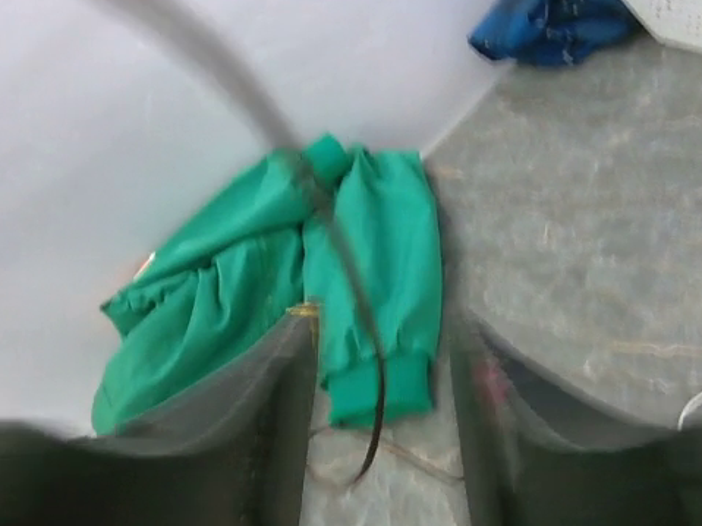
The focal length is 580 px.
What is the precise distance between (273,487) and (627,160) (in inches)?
16.05

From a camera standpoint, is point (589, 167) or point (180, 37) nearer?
point (589, 167)

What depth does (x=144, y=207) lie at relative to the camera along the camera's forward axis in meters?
0.578

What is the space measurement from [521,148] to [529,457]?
0.472 metres

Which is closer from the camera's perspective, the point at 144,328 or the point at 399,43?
the point at 144,328

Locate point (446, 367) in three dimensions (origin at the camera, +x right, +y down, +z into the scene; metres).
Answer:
(0.067, 0.072, 0.400)

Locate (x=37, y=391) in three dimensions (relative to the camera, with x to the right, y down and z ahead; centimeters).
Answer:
(-31.8, 13.0, 60.8)

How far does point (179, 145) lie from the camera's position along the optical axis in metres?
0.567

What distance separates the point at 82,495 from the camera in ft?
0.136

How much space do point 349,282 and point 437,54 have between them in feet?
1.082

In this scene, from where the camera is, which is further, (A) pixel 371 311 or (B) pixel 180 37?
(B) pixel 180 37

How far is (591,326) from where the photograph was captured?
0.349 meters

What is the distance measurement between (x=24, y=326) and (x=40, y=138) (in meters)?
0.186

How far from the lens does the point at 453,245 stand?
0.475 metres

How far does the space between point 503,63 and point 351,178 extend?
242mm

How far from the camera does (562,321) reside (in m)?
0.364

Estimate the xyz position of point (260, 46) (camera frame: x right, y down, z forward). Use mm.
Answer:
(-88, -212, 557)

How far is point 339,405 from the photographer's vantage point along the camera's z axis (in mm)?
397

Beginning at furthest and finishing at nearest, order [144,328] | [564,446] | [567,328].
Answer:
[144,328]
[567,328]
[564,446]

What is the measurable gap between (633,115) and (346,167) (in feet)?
0.832

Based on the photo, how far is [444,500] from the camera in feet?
1.116

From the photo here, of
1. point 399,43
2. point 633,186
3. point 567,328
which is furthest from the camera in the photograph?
point 399,43

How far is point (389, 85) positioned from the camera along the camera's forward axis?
0.621m
